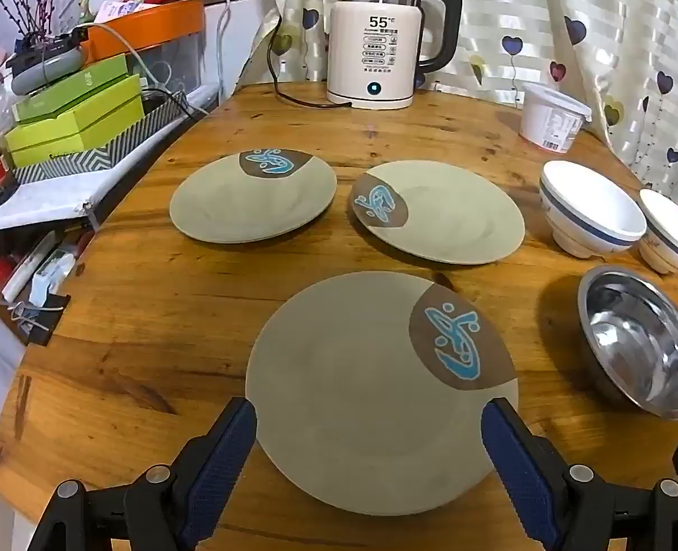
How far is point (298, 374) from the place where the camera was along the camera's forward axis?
183 millimetres

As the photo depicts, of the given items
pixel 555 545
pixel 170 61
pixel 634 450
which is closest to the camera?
pixel 555 545

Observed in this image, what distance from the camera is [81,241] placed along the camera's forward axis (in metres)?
0.62

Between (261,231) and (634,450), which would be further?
(261,231)

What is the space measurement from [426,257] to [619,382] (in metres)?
0.15

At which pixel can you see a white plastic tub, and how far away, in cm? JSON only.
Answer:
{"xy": [554, 116], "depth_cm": 39.9}

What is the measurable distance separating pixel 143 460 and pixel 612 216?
42.5 centimetres

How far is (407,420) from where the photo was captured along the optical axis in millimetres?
168

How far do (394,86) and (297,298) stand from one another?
0.42m

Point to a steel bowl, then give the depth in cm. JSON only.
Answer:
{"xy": [642, 342], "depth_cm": 19.3}

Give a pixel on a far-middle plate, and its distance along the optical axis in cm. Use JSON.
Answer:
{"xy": [442, 212], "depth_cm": 28.8}

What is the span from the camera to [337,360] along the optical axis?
0.19m

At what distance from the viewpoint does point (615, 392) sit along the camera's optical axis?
14.5 centimetres

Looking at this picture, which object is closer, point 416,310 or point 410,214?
point 416,310

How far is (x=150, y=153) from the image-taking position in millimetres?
472

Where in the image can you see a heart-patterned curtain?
[650,46]

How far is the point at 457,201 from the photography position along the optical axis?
300mm

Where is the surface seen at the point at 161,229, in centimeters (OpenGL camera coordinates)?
(-16.3, 4.6, -28.8)

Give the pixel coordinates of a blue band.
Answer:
(585,227)

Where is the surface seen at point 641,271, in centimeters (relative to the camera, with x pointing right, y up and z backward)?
(31.5, 1.4, -26.1)

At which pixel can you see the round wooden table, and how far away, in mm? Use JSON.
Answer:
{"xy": [154, 328], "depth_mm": 213}

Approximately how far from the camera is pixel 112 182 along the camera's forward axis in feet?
1.28

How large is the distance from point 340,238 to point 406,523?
8.11 inches
